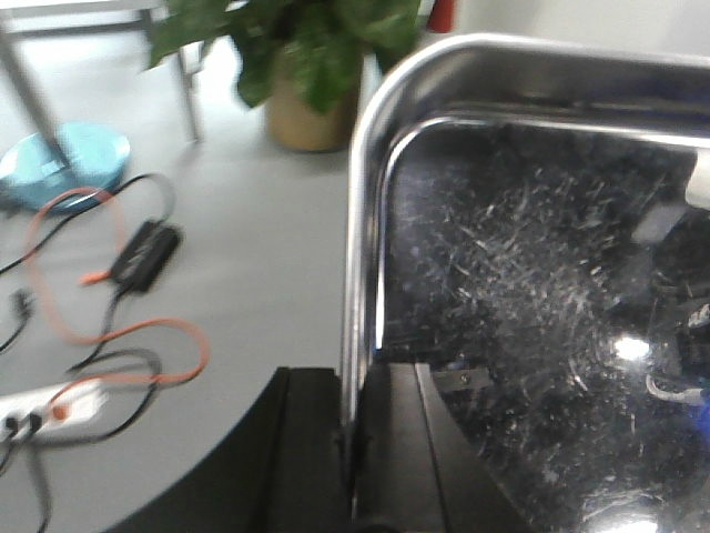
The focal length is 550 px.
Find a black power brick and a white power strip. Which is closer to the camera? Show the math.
Black power brick: pixel (153, 243), depth ≈ 131.0 cm
White power strip: pixel (84, 400), depth ≈ 113.2 cm
Comparison: 113.2 < 131.0
Answer: white power strip
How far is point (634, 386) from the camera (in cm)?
23.7
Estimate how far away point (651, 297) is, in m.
0.250
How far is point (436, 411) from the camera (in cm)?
9.6
